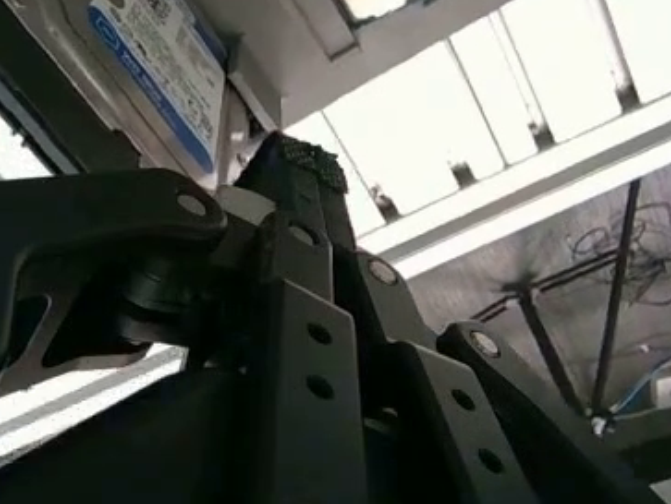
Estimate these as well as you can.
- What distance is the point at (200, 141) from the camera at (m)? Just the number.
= 0.219
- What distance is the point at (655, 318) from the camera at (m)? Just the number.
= 1.536
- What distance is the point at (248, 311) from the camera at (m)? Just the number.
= 0.101
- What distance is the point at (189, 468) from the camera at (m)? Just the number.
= 0.074
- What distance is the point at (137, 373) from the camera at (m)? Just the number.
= 0.418
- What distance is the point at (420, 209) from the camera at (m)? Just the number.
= 0.372
